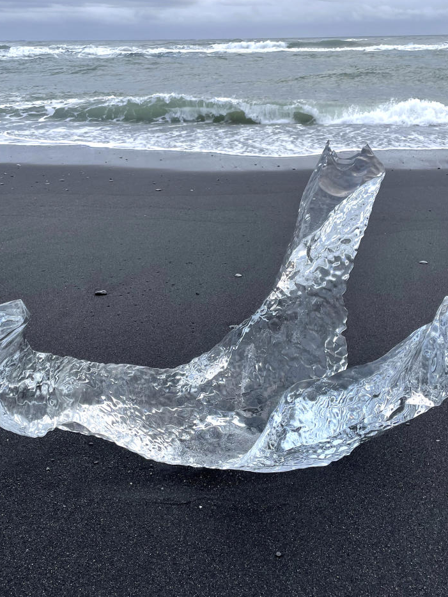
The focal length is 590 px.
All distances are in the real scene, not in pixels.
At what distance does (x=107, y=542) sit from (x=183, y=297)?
1.72 m

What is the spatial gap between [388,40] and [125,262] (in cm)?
4277

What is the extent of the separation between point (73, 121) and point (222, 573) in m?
10.0

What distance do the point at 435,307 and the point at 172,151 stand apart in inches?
210

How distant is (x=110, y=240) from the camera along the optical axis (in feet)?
13.8

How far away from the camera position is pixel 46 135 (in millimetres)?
8974

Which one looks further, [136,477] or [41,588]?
[136,477]

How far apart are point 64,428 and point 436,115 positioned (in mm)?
10028

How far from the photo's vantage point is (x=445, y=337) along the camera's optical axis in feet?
5.90

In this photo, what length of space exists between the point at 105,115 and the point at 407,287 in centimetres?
874

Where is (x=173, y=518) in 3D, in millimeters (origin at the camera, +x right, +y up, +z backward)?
(-150, -648, -1783)

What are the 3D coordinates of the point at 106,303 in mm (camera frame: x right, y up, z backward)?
(-639, -25, -3196)

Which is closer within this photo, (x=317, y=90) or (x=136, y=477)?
(x=136, y=477)

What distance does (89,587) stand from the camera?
1.56m

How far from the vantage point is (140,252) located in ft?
13.0

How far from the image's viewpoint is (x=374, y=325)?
3.01 metres

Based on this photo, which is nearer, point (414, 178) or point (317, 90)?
point (414, 178)

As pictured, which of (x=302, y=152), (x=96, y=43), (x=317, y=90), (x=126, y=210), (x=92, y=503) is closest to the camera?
(x=92, y=503)

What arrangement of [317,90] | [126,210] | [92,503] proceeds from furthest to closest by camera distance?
[317,90]
[126,210]
[92,503]

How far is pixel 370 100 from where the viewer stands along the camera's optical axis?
1196cm

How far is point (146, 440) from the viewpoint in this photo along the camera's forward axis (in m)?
1.92

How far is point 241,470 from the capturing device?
194 centimetres

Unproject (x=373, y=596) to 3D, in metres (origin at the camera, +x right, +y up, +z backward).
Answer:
(0.38, -0.76, -1.57)
